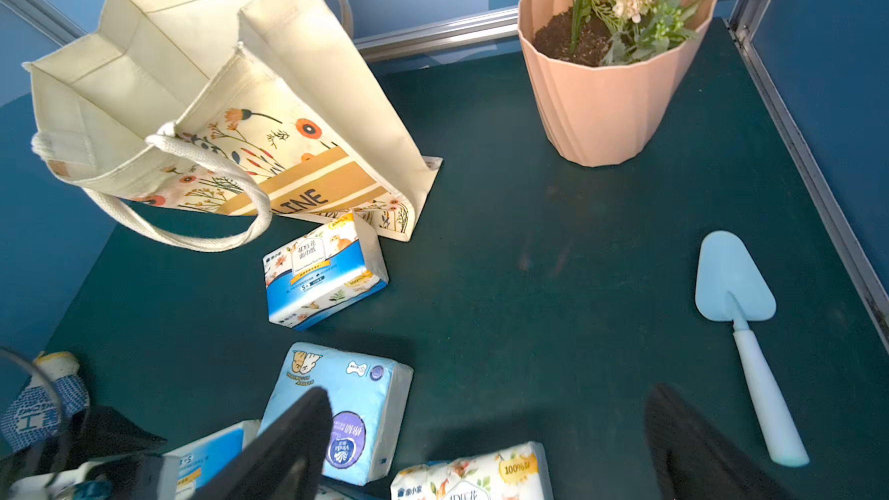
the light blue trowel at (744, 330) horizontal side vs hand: Right
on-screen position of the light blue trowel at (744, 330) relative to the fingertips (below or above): Above
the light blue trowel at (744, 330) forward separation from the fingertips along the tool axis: 19.7 cm
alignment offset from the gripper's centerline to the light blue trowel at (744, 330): Right: 26.5 cm; down: 15.9 cm
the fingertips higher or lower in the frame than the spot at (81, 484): Higher
